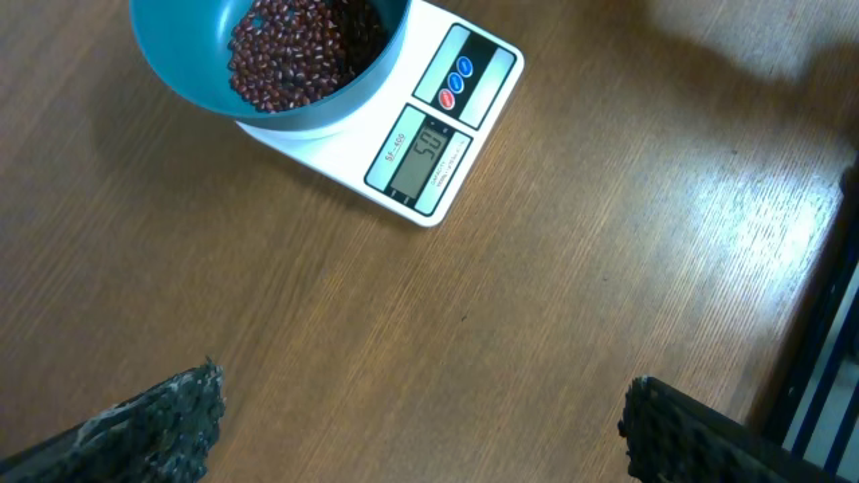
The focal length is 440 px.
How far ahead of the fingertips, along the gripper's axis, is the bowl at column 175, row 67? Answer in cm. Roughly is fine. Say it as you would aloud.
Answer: Twenty-one centimetres
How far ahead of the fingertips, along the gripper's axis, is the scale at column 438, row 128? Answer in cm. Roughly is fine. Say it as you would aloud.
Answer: Twenty-five centimetres
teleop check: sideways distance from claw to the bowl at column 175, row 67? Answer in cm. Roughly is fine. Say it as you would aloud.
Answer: Left fifteen centimetres
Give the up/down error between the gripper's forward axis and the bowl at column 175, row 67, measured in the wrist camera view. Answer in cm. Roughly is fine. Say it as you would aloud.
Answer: Up five centimetres
